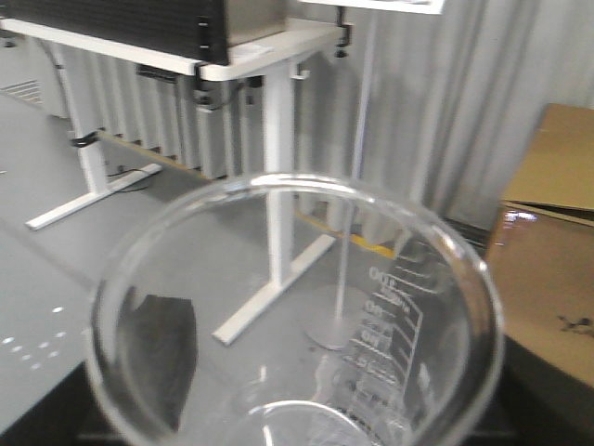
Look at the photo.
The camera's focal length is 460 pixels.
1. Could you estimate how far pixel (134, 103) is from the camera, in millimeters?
2429
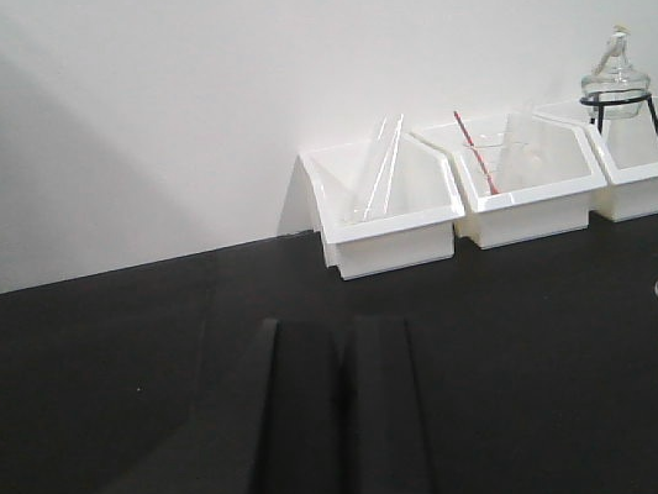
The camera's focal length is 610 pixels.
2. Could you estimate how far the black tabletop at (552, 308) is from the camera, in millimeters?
536
